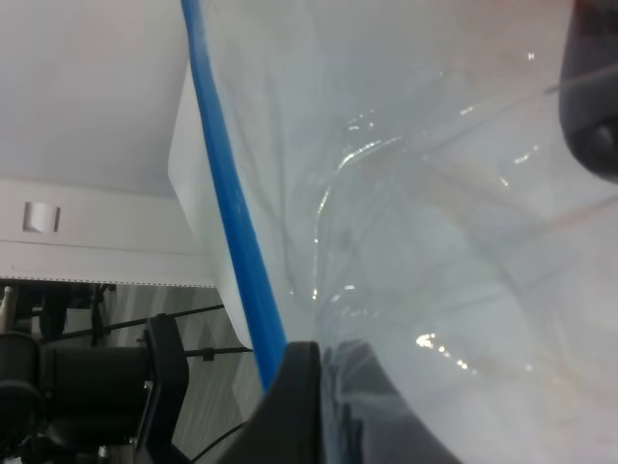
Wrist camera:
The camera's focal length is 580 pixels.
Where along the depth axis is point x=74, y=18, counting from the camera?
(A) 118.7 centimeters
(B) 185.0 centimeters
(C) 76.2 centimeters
(C) 76.2 centimeters

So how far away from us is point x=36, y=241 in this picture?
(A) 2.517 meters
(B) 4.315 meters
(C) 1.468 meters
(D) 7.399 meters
(C) 1.468 meters

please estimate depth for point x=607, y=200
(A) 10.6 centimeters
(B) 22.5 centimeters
(B) 22.5 centimeters

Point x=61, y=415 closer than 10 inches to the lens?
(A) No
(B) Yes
(A) No

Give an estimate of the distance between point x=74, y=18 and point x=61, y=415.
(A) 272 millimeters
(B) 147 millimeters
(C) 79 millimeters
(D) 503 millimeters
(D) 503 millimeters

